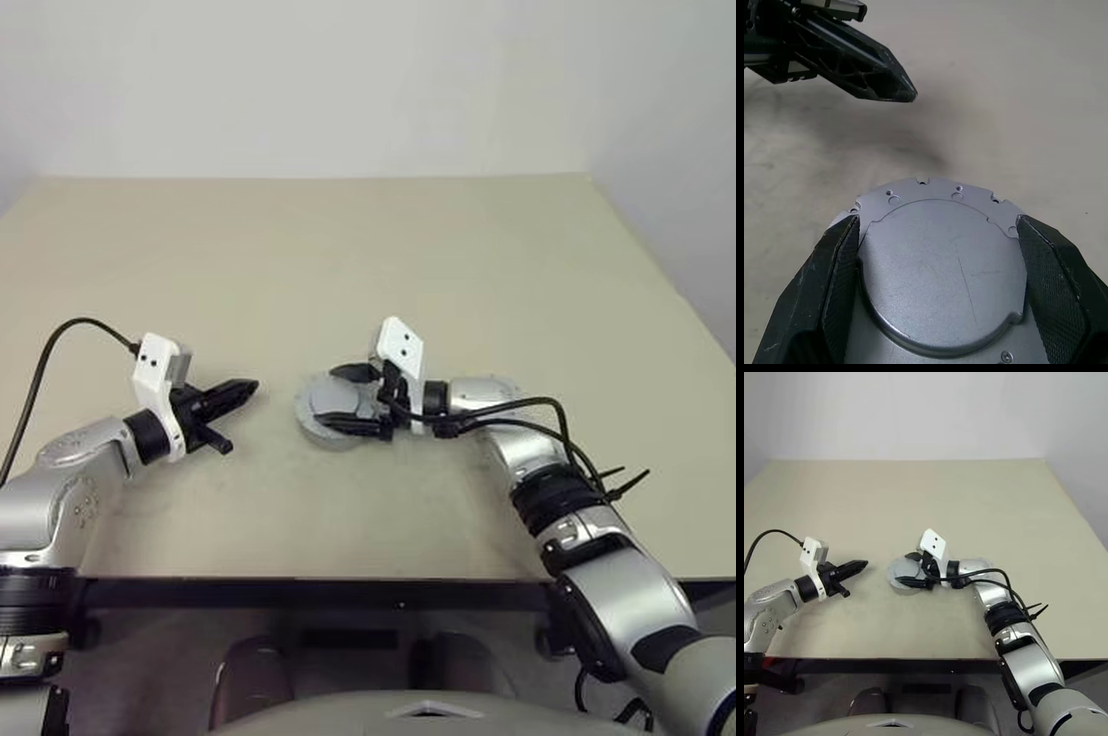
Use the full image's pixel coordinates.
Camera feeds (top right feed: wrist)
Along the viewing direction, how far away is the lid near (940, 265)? Maybe 94 mm.
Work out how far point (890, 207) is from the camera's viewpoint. Point (890, 207) sits about 111 mm away.
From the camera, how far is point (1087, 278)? Maybe 73 mm.
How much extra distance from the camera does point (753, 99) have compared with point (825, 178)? About 59 mm.
